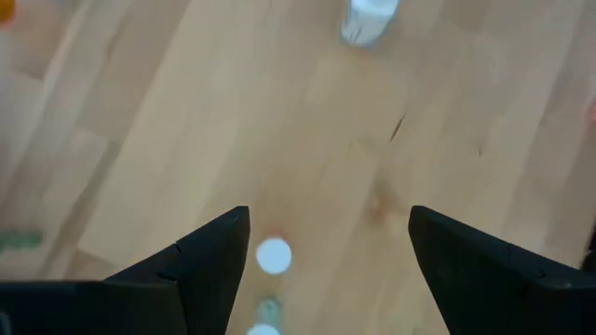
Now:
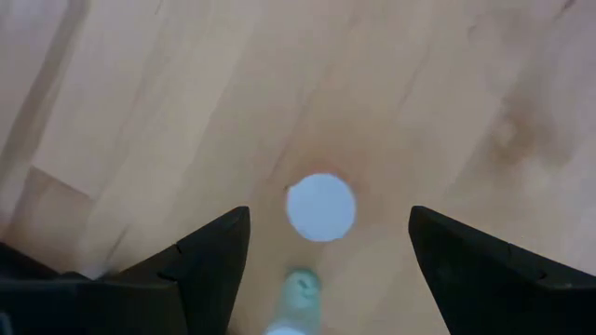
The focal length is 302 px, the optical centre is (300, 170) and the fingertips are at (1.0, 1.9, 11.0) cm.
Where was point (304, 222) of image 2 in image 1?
[265, 264]
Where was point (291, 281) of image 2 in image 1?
[261, 306]
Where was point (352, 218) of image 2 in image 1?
[291, 261]
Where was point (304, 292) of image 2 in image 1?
[270, 312]
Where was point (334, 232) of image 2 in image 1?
[281, 267]
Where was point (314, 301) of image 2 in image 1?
[277, 316]
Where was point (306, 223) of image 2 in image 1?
[266, 264]
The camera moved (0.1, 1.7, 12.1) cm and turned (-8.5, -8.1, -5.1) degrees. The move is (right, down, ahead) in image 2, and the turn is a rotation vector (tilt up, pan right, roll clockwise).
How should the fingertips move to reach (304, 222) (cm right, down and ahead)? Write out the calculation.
Same point in image 1: (265, 264)
Lens distortion: small
Corrected for the turn = (265, 264) rotated by (8.5, 8.1, 5.1) degrees = (302, 215)
Disparity in y = 215 − 222 = -7 px, too small to triangulate
Depth by eye ≈ 11.6 cm
Right of the camera = (x − centre x) × depth / focal length = (304 − 300) × 11.6 / 302 = 0.2 cm
Down from the camera = (y − centre y) × depth / focal length = (222 − 170) × 11.6 / 302 = 2.0 cm
From the fingertips = (right, down, depth) − fingertips = (0.2, 2.0, 11.6) − (1.0, 1.9, 11.0) = (-0.8, 0.1, 0.6) cm
Would closing now pinch that exact spot? maybe
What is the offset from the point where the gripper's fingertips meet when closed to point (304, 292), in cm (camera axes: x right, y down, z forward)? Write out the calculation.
Same point in image 1: (270, 312)
Lens distortion: small
Corrected for the turn = (270, 312) rotated by (8.5, 8.1, 5.1) degrees = (303, 259)
Disparity in y = 259 − 292 = -33 px
Pixels from centre = 259 − 170 = 89 px
Depth = (focal length × move down − pixels from centre × move ahead) / disparity = (302 × 1.7 − 89 × 12.1) / (-33) = (513.4 − 1076.9) / (-33) = -563.5 / (-33) = 17.1 cm
Right of the camera = (x − centre x) × depth / focal length = (304 − 300) × 17.1 / 302 = 0.2 cm
Down from the camera = (y − centre y) × depth / focal length = (292 − 170) × 17.1 / 302 = 6.9 cm
From the fingertips = (right, down, depth) − fingertips = (0.2, 6.9, 17.1) − (1.0, 1.9, 11.0) = (-0.8, 5.0, 6.1) cm
Would closing now pinch that exact spot? no
